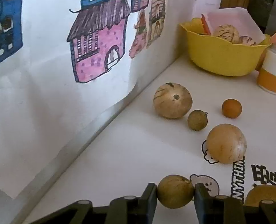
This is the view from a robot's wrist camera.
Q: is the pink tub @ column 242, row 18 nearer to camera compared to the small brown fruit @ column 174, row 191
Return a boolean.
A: False
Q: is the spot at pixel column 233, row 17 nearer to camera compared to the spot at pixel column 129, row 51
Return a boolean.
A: False
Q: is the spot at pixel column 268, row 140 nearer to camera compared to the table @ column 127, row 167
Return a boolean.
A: False
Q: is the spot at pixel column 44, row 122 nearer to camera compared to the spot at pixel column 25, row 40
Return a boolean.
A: False
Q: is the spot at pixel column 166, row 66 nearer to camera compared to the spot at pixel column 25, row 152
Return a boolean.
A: False
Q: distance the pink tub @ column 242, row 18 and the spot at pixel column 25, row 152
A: 0.503 m or so.
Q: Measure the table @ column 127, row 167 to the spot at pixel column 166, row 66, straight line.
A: It's about 0.292 m.
